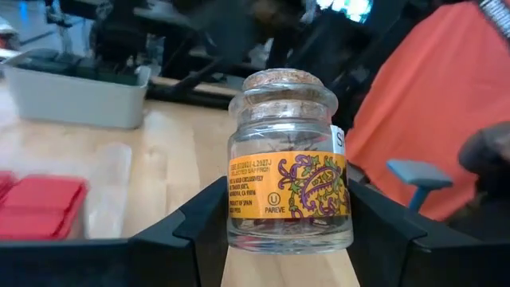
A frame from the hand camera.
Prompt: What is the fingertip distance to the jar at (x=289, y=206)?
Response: 3.4 centimeters

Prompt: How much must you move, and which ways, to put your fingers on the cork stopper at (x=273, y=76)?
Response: left 0.4 centimeters, then up 4.7 centimeters, then back 0.2 centimeters

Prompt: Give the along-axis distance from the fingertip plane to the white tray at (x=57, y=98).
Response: 29.9 centimeters

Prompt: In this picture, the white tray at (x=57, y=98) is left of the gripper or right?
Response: left

